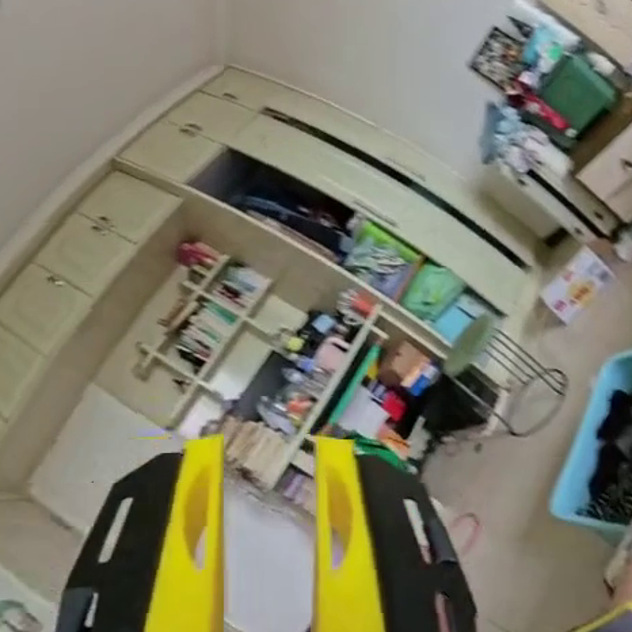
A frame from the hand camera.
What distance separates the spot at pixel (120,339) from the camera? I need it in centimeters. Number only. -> 259.0
